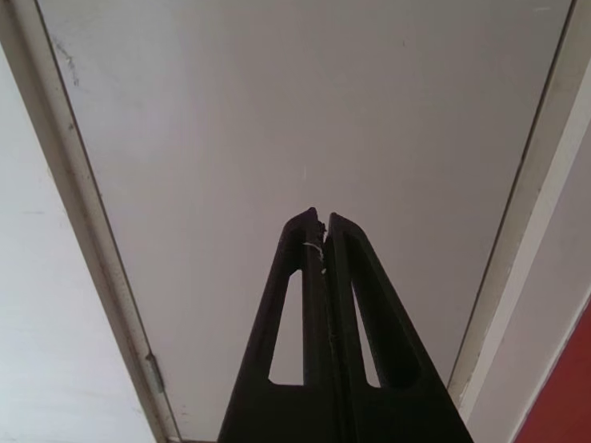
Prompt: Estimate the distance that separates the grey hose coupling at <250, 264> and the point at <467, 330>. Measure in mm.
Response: I can't tell, because I don't see any grey hose coupling.

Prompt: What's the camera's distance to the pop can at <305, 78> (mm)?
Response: No pop can in view, so I can't say.

